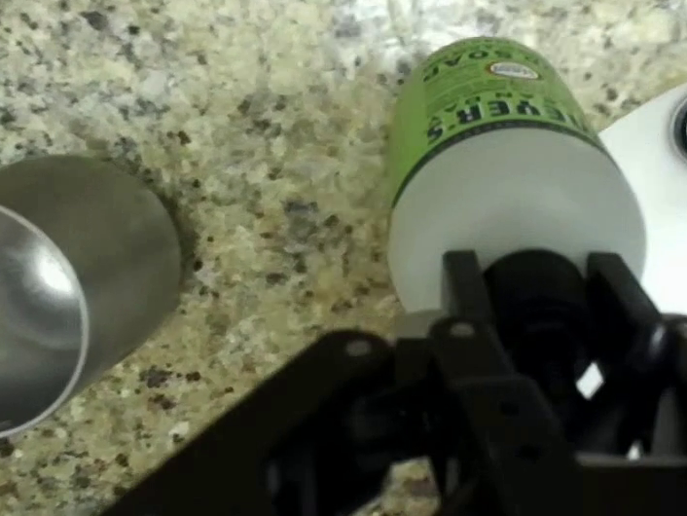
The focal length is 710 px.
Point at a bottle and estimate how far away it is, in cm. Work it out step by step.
Location: (509, 185)
Opposite edges: (391, 183), (605, 149)
Apparent span = sqrt((605 - 391)^2 + (183 - 149)^2) = 217 px
Real span: about 5.6 cm
Depth = focal length * real span / apparent span = 710 * 5.6 / 217 = 18.3 cm
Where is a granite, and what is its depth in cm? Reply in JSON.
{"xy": [180, 32], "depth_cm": 31.0}
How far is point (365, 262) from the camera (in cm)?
32.9
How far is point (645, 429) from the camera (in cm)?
13.3
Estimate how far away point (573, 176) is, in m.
0.17
